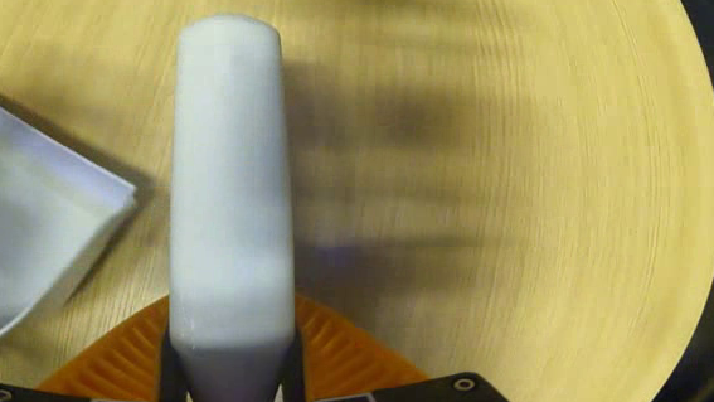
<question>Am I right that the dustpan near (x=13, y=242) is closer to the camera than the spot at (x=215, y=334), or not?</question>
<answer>No.</answer>
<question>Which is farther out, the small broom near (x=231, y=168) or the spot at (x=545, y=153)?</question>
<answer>The spot at (x=545, y=153) is further.</answer>
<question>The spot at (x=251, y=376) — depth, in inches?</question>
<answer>The depth is 4.2 in.</answer>
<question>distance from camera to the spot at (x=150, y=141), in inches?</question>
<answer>7.0 in.</answer>
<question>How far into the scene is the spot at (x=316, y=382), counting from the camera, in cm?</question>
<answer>Approximately 9.6 cm.</answer>
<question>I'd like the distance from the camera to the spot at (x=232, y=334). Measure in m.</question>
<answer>Approximately 0.102 m.</answer>
